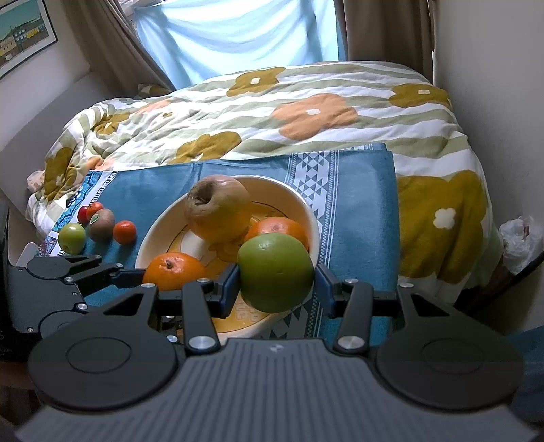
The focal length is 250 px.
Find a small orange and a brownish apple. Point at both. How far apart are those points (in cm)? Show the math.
Small orange: at (280, 224), depth: about 22.8 cm
Brownish apple: at (218, 203), depth: about 24.1 cm
Gap in the image plane: about 6.3 cm
Depth gap = 24.1 - 22.8 = 1.3 cm
Straight-line distance = sqrt(gap in the image plane^2 + depth gap^2) = sqrt(6.3^2 + 1.3^2) = 6.4 cm
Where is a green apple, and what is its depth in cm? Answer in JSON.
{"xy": [274, 263], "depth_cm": 13.0}
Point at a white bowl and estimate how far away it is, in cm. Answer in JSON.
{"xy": [272, 197], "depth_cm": 29.3}
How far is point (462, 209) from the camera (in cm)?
41.6
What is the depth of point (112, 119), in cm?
121.7
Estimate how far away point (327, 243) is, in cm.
25.5
